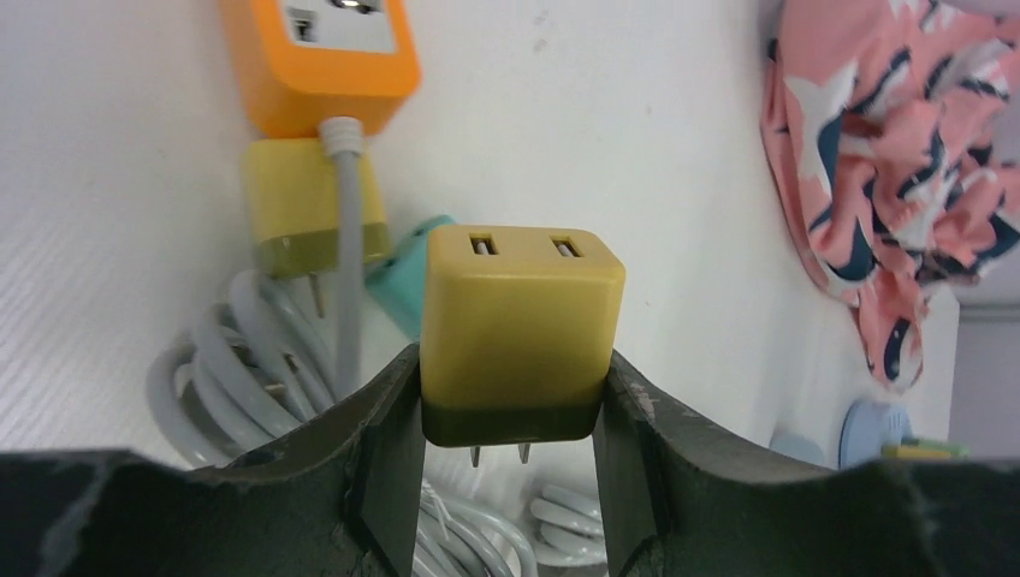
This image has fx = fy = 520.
The yellow plug at (522, 283) is roughly 42mm across.
The estimated distance from the yellow plug at (522, 283) to the teal plug at (395, 283) is 101mm.
Between the teal plug at (395, 283) and the yellow plug at (522, 283), the nearer to the camera turns out to be the yellow plug.
